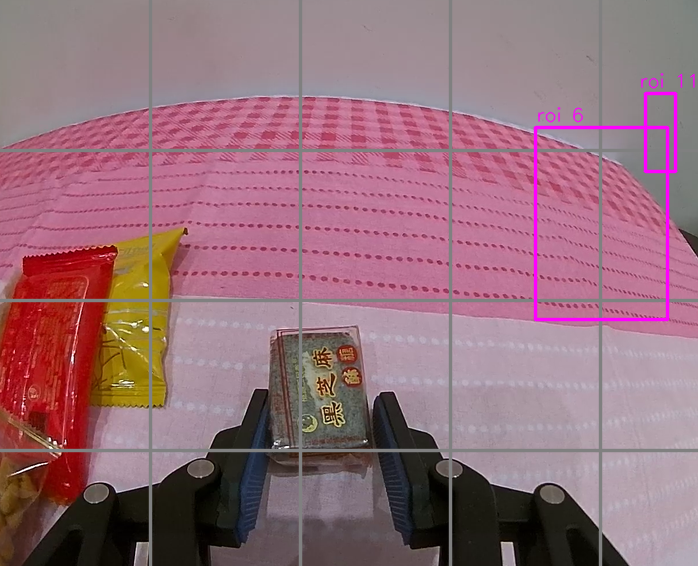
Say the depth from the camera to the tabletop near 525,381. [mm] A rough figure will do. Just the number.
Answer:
139
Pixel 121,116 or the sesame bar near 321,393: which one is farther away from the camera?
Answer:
pixel 121,116
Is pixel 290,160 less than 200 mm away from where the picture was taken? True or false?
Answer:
False
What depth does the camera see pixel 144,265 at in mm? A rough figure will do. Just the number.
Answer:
143
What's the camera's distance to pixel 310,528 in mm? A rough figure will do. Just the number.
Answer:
94
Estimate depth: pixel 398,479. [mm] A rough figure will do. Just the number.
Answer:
74
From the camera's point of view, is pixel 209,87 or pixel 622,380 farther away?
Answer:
pixel 209,87
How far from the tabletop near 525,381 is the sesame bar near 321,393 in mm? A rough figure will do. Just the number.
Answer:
94
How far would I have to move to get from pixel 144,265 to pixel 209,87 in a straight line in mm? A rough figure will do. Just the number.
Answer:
315
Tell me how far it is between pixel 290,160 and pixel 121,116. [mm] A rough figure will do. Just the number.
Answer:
284
